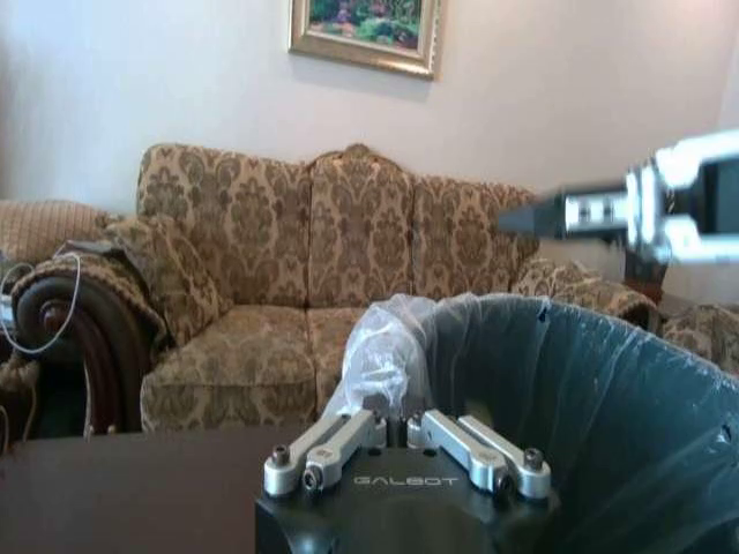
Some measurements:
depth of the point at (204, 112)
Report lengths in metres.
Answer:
1.884 m
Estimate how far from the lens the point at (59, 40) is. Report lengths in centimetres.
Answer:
168.9 cm
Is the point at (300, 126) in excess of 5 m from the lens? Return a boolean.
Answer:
False
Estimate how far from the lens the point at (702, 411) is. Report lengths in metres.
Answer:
0.220 m
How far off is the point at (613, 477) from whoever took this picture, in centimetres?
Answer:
24.8 cm
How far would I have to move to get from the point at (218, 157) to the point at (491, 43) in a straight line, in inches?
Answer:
63.5 in
